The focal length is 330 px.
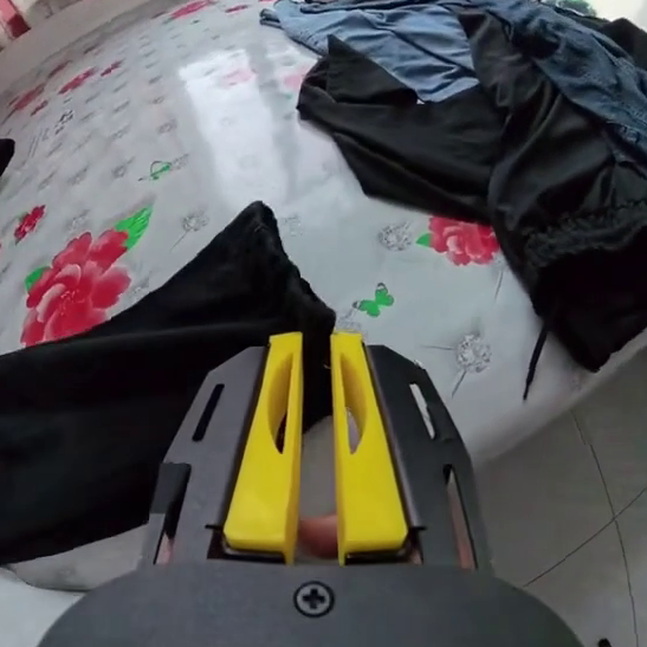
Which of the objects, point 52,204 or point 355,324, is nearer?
point 355,324

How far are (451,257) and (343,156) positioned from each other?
192mm

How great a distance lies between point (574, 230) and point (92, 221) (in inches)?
23.70

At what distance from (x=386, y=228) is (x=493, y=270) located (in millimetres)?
120

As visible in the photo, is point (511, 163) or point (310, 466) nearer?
point (310, 466)

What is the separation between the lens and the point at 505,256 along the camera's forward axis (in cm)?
32.0

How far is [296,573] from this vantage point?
4.6 centimetres

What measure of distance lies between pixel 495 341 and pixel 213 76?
2.311 feet

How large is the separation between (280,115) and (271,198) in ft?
0.622

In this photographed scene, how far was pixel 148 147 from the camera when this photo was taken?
1.542ft

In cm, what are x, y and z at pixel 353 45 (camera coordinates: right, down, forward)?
(6.2, -50.7, 48.7)

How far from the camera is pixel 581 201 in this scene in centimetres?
26.6

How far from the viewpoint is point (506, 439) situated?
0.261 metres

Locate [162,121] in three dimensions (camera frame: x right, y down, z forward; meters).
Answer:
(-0.287, -0.375, 0.502)

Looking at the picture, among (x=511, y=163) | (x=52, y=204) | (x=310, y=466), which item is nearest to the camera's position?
(x=310, y=466)

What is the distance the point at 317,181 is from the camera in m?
0.384

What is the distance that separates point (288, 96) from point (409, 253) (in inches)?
14.66

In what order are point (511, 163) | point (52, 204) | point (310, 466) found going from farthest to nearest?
point (52, 204) > point (511, 163) > point (310, 466)

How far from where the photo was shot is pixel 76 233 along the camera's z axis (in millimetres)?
406

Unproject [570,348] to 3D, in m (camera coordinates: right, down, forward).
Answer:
(0.232, 0.020, 0.263)

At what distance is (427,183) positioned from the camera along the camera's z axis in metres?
0.347

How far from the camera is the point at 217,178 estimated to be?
1.336ft

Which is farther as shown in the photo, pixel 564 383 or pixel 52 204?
pixel 52 204
